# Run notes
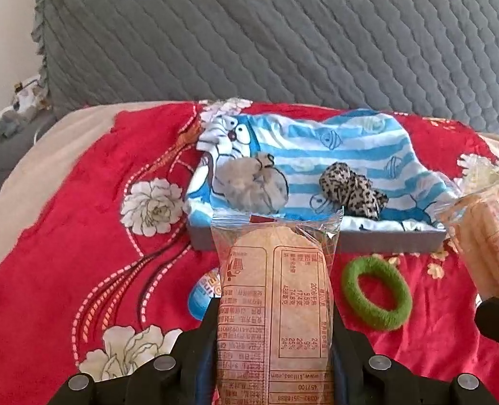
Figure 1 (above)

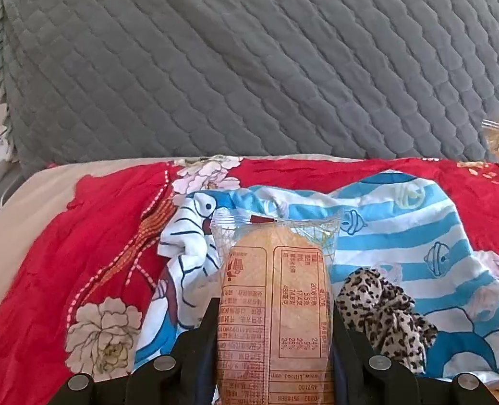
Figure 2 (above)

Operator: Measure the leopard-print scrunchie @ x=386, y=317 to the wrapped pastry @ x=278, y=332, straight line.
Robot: around 0.156m
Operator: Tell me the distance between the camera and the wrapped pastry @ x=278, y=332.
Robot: around 0.085m
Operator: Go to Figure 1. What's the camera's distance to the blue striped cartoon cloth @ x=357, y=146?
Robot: around 0.446m
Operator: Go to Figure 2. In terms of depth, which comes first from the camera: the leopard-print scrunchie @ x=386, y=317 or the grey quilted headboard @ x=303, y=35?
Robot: the leopard-print scrunchie
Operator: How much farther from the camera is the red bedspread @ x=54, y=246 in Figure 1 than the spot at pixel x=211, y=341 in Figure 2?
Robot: 0.222m
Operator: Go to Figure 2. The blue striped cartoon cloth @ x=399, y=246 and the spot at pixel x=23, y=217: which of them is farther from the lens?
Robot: the spot at pixel x=23, y=217
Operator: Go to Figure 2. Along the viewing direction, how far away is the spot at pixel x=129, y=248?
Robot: around 0.325m
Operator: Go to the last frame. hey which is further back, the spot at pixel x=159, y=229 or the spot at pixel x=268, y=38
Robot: the spot at pixel x=268, y=38
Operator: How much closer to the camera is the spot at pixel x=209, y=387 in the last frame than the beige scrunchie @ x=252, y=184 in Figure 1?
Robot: 0.288m
